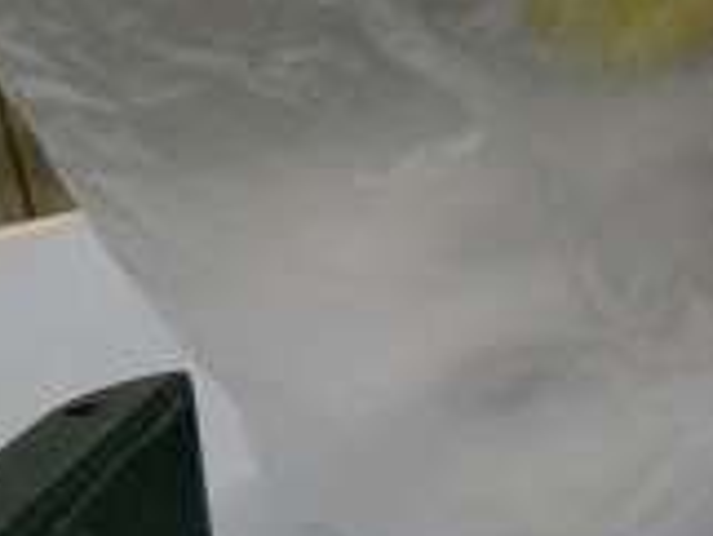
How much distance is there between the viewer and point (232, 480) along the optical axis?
0.906 feet

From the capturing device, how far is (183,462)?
89 millimetres

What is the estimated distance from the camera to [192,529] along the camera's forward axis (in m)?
0.089

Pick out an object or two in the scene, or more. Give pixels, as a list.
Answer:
- bag [498, 148]

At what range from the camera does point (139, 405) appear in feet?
0.279

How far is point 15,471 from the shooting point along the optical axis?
0.075 m

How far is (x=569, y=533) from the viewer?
0.226 m
